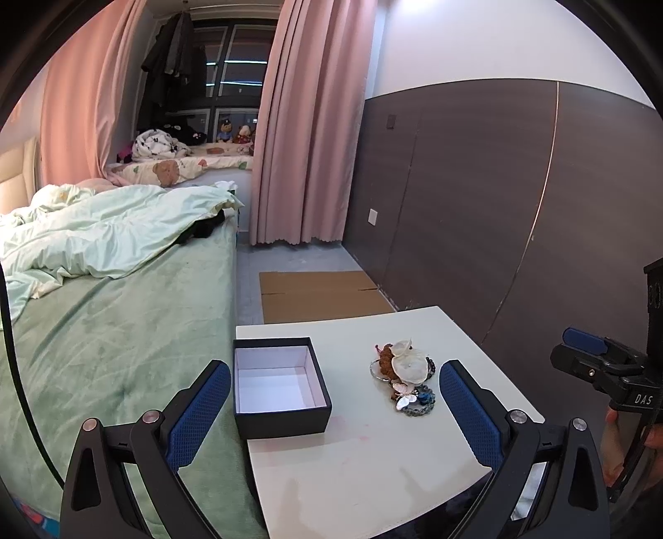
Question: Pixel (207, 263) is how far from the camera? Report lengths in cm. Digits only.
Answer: 59.0

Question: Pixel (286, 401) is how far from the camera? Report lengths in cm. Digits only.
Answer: 29.9

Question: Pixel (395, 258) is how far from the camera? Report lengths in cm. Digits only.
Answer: 131.3

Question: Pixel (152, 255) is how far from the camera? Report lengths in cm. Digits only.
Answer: 54.6

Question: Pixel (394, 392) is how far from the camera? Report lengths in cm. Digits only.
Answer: 32.9

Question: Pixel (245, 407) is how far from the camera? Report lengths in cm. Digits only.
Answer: 27.7

